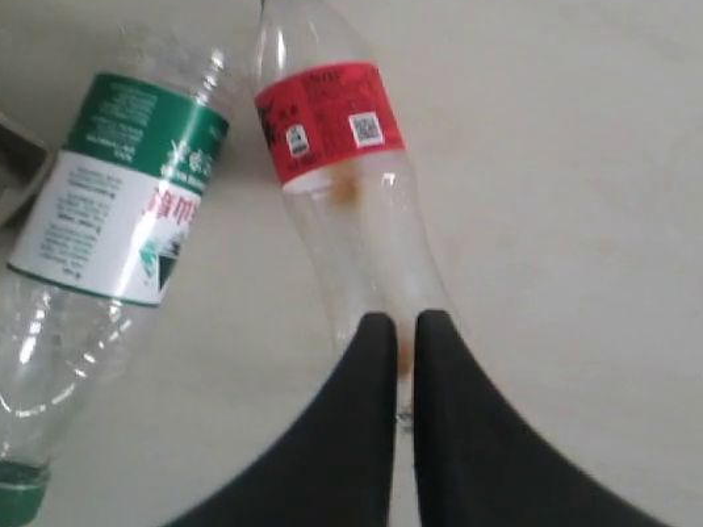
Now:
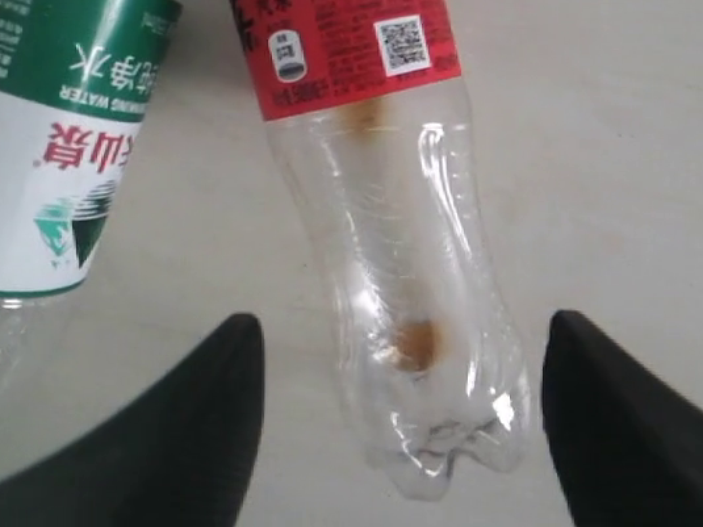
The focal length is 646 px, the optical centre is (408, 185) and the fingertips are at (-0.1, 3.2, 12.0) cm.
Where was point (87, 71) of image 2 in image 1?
[176, 157]
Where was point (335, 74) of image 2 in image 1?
[326, 147]
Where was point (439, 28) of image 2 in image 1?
[388, 120]
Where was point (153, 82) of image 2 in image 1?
[211, 171]
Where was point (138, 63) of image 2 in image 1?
[204, 155]
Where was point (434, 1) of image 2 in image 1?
[384, 106]
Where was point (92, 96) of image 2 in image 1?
[178, 173]
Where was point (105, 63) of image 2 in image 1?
[186, 153]
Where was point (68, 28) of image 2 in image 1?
[167, 131]
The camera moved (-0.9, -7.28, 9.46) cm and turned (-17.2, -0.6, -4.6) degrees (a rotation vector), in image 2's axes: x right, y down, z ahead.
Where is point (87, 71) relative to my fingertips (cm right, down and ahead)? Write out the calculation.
Match in image 1: (176, 157)
Lens distortion: small
With the camera's turn undone = (176, 157) rotated by (17.2, 0.6, 4.6) degrees = (180, -65)
Parallax in y = -65 - 71 = -136 px
Pixels from centre = -65 - 185 = -250 px
Depth = (focal length * move down - pixels from centre * move ahead) / parallax = (646 * (-7.28) - (-250) * 9.46) / (-136) = (-4702.88 - (-2365)) / (-136) = -2337.88 / (-136) = 17.2 cm
Right of the camera = (x - centre x) * depth / focal length = (87 - 408) * 17.2 / 646 = -8.5 cm
Down from the camera = (y - centre y) * depth / focal length = (71 - 185) * 17.2 / 646 = -3.0 cm
From the fingertips = (right, down, depth) - fingertips = (-8.5, -3.0, 17.2) - (-0.1, 3.2, 12.0) = (-8.4, -6.2, 5.2) cm
Between the fingers? no
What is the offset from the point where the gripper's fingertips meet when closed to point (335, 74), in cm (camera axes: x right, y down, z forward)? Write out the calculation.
Match in image 1: (326, 147)
Lens distortion: small
With the camera's turn undone = (326, 147) rotated by (17.2, 0.6, 4.6) degrees = (339, -64)
Parallax in y = -64 - 74 = -138 px
Pixels from centre = -64 - 185 = -249 px
Depth = (focal length * move down - pixels from centre * move ahead) / parallax = (646 * (-7.28) - (-249) * 9.46) / (-138) = (-4702.88 - (-2355.54)) / (-138) = -2347.34 / (-138) = 17.0 cm
Right of the camera = (x - centre x) * depth / focal length = (335 - 408) * 17.0 / 646 = -1.9 cm
Down from the camera = (y - centre y) * depth / focal length = (74 - 185) * 17.0 / 646 = -2.9 cm
From the fingertips = (right, down, depth) - fingertips = (-1.9, -2.9, 17.0) - (-0.1, 3.2, 12.0) = (-1.8, -6.1, 5.0) cm
Between the fingers? no
